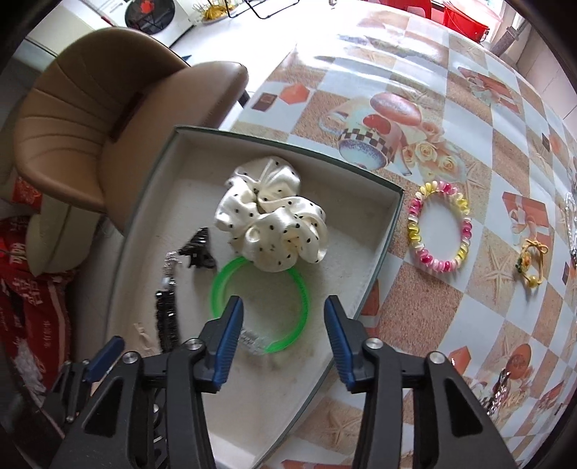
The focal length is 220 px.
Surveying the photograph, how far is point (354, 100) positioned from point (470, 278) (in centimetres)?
19.4

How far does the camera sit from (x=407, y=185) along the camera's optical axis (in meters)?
0.157

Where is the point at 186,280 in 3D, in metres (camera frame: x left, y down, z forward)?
(0.088, 0.031, 0.189)

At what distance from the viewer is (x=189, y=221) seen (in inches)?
7.66

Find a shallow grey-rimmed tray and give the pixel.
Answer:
(382, 253)

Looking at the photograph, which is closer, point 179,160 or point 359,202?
point 359,202

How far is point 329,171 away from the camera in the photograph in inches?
5.94

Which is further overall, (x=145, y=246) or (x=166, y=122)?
(x=166, y=122)

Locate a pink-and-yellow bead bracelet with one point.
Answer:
[439, 231]

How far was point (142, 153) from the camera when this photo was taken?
40.0 cm

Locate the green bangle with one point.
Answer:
(260,307)

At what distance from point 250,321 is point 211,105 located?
42.9 cm

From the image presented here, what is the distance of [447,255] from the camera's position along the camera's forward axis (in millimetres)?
143

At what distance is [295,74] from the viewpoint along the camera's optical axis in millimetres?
192

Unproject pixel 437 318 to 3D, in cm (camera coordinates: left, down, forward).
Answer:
(-12.5, 5.8, 14.0)

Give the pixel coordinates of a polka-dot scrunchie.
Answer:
[274, 224]

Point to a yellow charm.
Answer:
(529, 265)

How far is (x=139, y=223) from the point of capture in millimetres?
186

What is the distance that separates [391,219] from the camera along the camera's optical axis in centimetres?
13.1

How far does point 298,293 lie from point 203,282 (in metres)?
0.083

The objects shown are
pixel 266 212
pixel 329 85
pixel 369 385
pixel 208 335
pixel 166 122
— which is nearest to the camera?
pixel 369 385

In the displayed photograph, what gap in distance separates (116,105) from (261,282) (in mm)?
766
